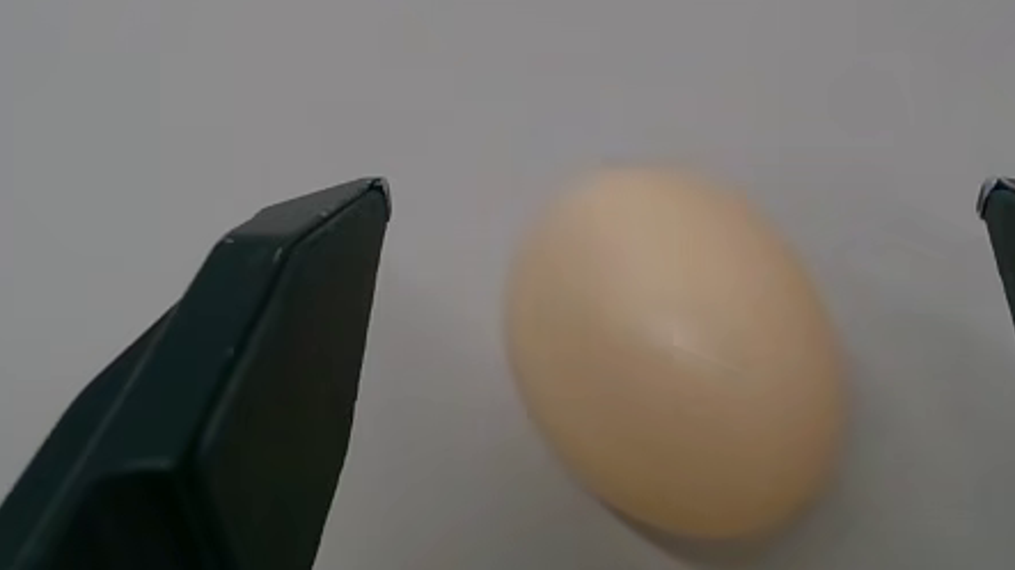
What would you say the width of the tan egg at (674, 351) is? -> 51 mm
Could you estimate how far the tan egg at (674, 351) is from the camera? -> 115 mm
